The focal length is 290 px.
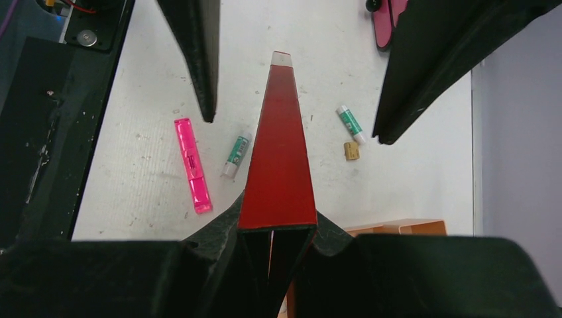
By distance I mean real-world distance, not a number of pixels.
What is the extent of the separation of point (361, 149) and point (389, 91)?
16.20 inches

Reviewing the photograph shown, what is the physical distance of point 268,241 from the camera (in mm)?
71

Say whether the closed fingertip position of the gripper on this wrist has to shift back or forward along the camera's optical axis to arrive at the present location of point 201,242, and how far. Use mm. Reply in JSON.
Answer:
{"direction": "back", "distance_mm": 71}

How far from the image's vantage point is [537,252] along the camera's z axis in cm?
48.3

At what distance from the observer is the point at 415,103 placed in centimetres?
12.9

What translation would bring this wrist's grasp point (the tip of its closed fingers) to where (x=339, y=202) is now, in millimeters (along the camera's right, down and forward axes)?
(113, 61, 370)

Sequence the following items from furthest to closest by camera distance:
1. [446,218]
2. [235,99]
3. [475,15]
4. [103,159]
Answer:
[446,218]
[235,99]
[103,159]
[475,15]

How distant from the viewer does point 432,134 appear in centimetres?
58.8

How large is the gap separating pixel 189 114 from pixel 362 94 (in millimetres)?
334

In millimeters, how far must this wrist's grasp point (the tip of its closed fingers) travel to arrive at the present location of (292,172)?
59

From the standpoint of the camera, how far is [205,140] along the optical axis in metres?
0.491

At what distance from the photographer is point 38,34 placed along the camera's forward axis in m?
0.465

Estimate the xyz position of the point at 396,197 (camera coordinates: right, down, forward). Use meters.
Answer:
(0.224, 0.074, 0.545)

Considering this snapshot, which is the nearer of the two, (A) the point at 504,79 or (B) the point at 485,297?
(B) the point at 485,297

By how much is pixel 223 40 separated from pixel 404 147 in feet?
1.330

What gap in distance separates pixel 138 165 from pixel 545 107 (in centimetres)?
71.1

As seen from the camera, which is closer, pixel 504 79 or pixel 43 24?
pixel 43 24

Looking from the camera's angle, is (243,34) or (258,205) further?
(243,34)

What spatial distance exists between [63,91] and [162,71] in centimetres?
15.5

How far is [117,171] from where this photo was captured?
453 millimetres

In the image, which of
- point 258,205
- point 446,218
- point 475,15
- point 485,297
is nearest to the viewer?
point 485,297

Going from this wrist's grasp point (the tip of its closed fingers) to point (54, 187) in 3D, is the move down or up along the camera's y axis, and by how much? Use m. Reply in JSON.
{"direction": "down", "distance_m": 0.026}

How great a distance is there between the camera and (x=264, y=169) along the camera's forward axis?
0.302 ft

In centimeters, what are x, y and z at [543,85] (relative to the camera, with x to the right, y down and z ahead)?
(48.2, -13.4, 51.8)

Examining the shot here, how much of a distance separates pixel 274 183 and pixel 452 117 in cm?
64.6

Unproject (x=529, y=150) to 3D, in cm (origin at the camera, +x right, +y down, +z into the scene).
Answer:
(46.1, -1.4, 52.2)

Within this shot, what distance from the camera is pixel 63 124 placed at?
447 millimetres
